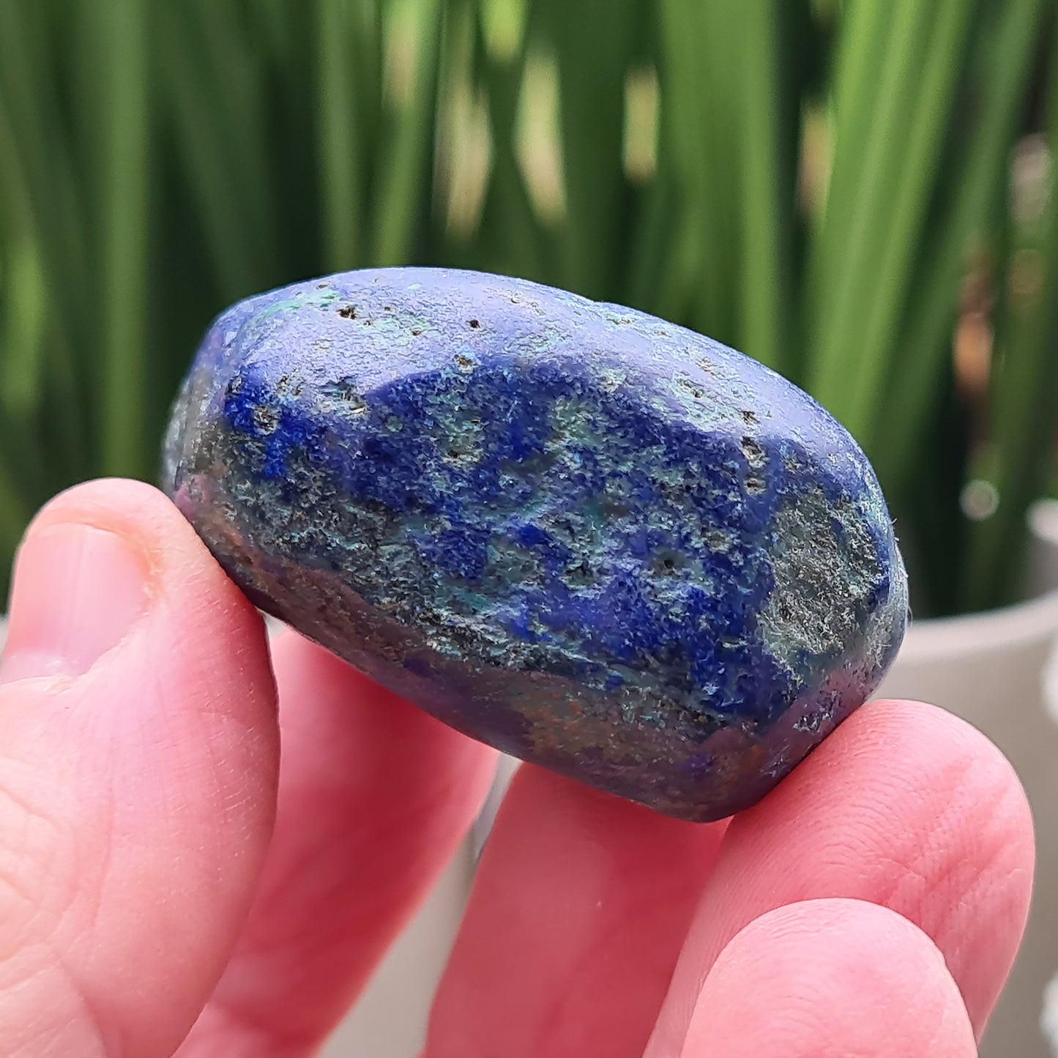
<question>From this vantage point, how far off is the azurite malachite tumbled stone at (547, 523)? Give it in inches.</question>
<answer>3.5 in</answer>
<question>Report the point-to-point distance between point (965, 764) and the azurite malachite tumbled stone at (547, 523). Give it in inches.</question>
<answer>1.3 in</answer>
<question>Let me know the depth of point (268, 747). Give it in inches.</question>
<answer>3.8 in</answer>
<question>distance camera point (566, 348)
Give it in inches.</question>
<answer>3.6 in</answer>
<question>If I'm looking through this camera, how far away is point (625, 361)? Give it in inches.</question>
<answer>3.6 in</answer>
